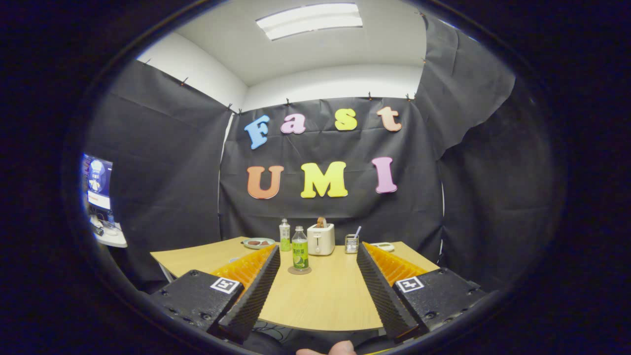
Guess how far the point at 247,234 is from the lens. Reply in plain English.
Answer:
It's 1094mm away.
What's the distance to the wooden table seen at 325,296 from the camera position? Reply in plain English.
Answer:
Looks like 340mm.
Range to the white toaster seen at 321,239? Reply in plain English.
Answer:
That's 760mm.
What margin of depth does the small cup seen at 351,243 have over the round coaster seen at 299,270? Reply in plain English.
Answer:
It's 242mm deeper.
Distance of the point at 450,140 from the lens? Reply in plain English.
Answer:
It's about 719mm away.
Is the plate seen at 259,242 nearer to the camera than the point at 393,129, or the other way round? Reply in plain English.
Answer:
The plate seen at 259,242, it seems.
